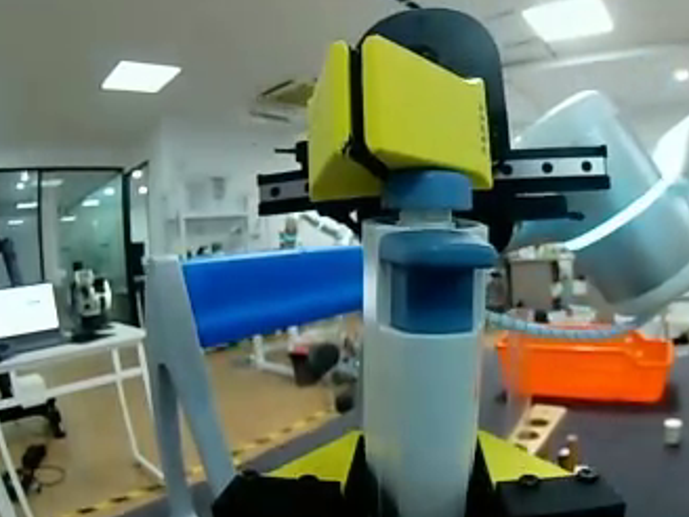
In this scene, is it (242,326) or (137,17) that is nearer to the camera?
(242,326)

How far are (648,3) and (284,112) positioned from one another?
385.1 centimetres

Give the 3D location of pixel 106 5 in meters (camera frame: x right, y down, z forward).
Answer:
(-1.596, -1.593, 2.228)

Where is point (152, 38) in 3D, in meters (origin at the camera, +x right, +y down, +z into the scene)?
(-1.486, -1.608, 2.820)

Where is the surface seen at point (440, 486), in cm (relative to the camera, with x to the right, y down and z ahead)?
(2.0, 5.0, 8.7)

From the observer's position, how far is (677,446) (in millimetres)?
390

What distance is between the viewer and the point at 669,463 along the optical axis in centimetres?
36.4

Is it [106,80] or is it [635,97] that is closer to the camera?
[106,80]

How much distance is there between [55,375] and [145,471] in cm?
213.2

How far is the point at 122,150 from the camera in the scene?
5519mm

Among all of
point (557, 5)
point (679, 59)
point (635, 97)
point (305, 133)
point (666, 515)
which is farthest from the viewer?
point (305, 133)

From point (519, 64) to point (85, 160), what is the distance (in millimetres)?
5308

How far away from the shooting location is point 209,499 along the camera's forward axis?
44.1cm

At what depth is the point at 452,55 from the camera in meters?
0.17

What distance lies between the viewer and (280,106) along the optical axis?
469.9 cm

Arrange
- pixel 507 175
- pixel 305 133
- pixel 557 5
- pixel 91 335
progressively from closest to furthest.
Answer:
pixel 507 175
pixel 91 335
pixel 557 5
pixel 305 133

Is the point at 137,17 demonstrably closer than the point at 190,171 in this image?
Yes

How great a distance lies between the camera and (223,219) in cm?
511.0

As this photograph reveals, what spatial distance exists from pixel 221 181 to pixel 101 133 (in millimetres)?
1743

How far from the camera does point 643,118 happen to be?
13.889 feet

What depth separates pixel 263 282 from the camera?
37.5cm

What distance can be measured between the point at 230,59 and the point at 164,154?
1.69 metres

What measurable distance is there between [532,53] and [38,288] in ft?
13.19
